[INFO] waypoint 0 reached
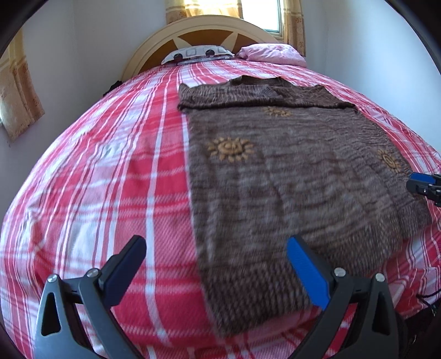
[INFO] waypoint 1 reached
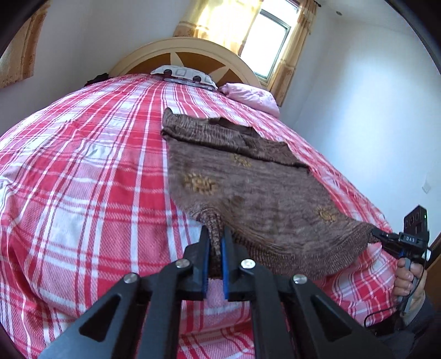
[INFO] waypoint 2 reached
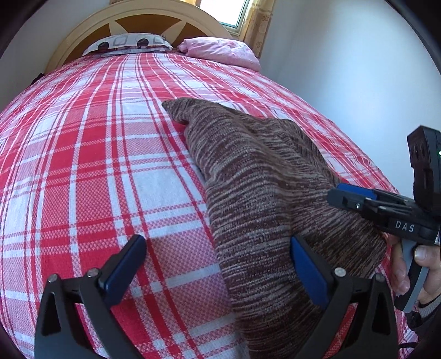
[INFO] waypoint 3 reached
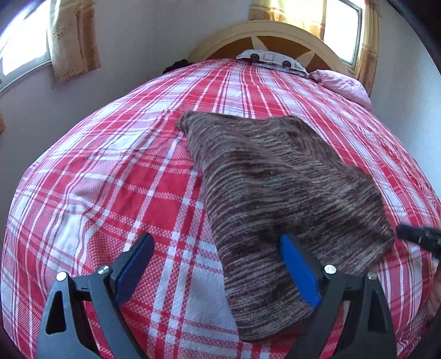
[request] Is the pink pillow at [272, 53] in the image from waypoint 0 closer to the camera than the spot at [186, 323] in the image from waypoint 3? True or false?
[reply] False.
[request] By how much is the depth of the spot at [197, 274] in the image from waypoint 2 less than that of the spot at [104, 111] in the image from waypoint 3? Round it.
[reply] 0.24 meters.
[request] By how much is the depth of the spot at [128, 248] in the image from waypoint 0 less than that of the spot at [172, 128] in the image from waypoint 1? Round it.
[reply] 0.28 meters.
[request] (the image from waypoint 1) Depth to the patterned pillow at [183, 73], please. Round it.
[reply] Around 1.24 meters.
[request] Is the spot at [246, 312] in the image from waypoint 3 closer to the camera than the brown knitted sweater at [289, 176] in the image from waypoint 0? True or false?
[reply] True.
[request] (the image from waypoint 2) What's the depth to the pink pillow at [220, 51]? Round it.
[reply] Around 0.87 meters.
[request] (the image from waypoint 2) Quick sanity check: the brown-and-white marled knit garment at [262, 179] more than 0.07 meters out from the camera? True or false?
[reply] True.
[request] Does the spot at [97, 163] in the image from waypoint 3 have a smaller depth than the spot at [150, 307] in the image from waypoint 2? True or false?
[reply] False.
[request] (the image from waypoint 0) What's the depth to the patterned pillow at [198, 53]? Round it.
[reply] Around 1.10 meters.
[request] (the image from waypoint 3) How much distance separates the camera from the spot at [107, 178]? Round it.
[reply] Around 0.17 meters.
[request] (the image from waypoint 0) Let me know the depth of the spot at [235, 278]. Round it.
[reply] Around 0.10 meters.
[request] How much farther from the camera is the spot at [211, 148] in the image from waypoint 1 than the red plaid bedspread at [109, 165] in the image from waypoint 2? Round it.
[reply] 0.23 meters.
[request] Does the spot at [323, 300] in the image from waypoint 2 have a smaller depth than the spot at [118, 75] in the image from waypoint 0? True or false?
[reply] True.
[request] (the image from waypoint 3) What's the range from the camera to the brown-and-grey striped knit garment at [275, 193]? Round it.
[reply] Around 0.12 meters.
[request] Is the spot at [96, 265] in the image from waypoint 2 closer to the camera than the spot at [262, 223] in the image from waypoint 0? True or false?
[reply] True.
